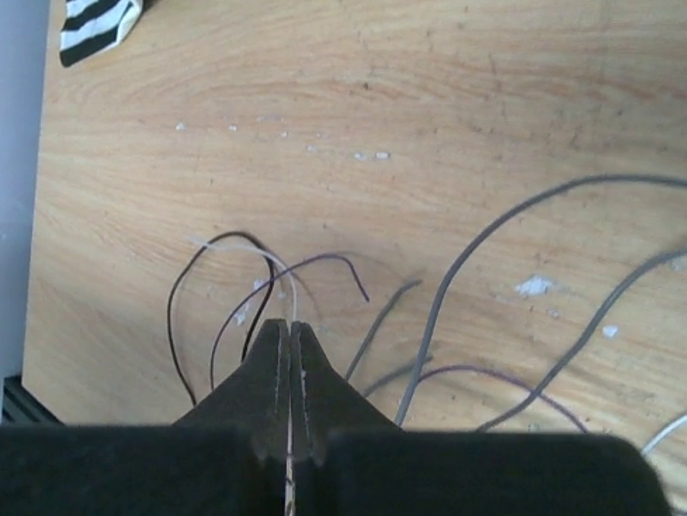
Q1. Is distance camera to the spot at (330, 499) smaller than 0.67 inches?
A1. no

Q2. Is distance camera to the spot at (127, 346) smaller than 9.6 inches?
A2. no

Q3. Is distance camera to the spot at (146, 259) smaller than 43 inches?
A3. yes

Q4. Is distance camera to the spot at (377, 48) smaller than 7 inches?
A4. no

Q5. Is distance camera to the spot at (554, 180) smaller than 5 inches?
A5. no

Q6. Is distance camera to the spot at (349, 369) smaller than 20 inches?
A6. yes

